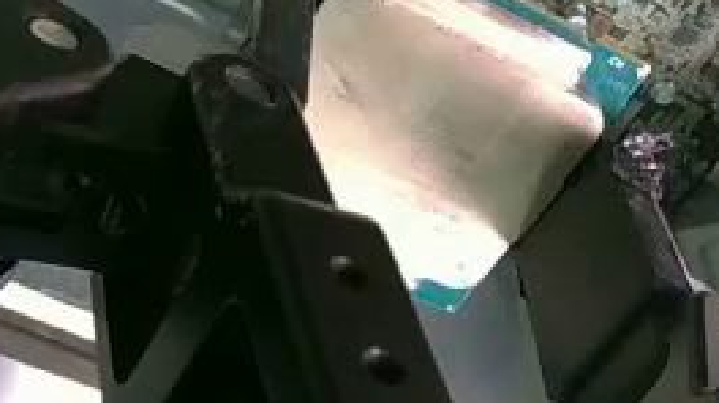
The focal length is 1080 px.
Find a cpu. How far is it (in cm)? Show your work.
Pixel: (448, 123)
Edges: (319, 9), (548, 198)
Apparent span = √((548 − 319)² + (198 − 9)²) = 297 px
Real span ≈ 4.1 cm
Depth = focal length × real span ÷ apparent span = 1080 × 4.1 ÷ 297 = 14.9 cm
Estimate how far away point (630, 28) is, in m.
0.336
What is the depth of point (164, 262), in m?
0.104
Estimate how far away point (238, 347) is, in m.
0.087
